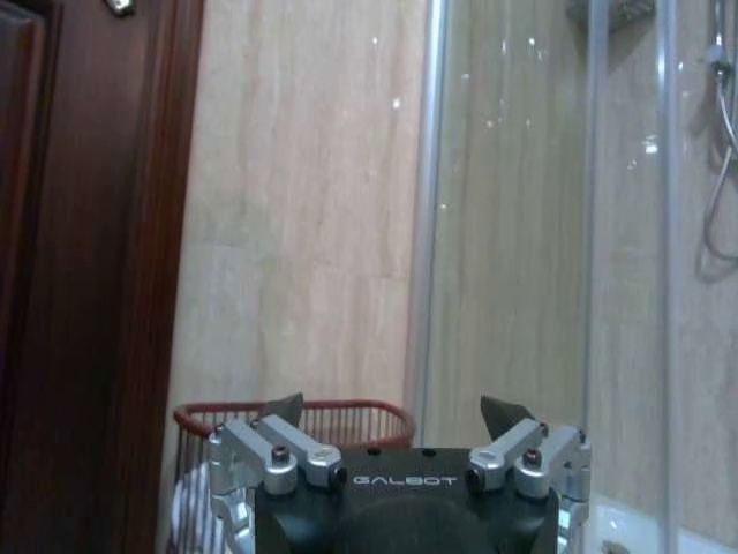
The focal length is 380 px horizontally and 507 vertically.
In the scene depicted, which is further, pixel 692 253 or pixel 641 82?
pixel 692 253

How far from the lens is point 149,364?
0.573m

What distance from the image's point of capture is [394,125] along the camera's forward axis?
2.946ft

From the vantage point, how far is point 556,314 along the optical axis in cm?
65.4

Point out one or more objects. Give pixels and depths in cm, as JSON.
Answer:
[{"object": "hamper", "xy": [346, 411], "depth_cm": 76.4}]

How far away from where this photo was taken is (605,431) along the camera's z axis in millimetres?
580

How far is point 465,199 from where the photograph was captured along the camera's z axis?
2.769 feet

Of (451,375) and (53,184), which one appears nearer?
(53,184)

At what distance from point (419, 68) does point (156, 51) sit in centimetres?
59.4

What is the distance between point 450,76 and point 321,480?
92.8 centimetres

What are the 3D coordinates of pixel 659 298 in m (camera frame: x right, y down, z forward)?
(0.422, 0.019, 0.559)

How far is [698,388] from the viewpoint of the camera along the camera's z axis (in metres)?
1.135

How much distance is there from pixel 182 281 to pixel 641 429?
73.4cm

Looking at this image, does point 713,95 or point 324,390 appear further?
point 713,95

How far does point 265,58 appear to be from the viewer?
28.11 inches

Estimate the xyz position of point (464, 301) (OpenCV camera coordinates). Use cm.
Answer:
(19.0, 3.3, 81.7)

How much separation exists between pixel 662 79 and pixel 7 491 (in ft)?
3.654

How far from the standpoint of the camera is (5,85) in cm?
57.6
